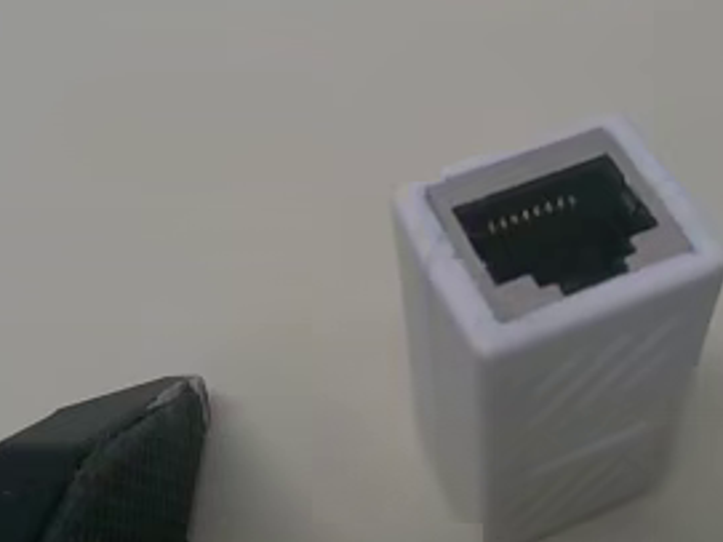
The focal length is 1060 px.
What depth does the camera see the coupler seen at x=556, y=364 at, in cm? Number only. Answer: 7.9
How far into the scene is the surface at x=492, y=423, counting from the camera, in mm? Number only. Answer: 82
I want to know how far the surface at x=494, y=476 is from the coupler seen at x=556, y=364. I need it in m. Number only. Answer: 0.013
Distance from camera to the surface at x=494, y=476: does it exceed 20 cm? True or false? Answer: false
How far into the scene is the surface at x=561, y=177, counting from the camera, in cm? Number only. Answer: 8.6
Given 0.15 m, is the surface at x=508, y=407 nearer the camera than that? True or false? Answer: true
